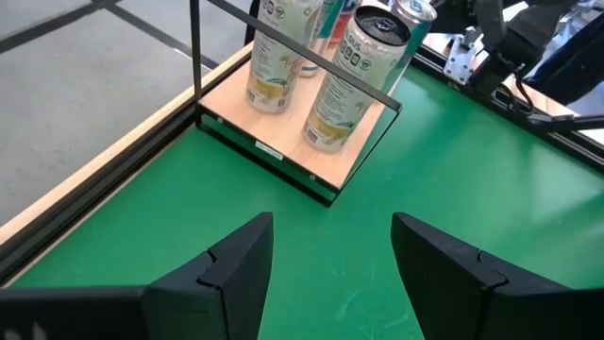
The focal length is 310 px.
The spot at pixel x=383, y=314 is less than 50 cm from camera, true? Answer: yep
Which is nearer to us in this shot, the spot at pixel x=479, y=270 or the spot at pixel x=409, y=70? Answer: The spot at pixel x=479, y=270 is nearer the lens.
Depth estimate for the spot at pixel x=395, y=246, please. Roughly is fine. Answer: It's about 10 cm away.
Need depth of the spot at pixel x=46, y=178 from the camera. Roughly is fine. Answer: Around 121 cm.
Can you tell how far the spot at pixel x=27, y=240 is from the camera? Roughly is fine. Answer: Roughly 27 cm.
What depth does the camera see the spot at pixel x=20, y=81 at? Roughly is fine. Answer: Roughly 142 cm.
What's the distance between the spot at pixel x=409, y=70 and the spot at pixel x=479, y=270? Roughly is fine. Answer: I'd say 64 cm.
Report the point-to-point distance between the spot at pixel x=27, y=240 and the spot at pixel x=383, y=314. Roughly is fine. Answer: roughly 36 cm
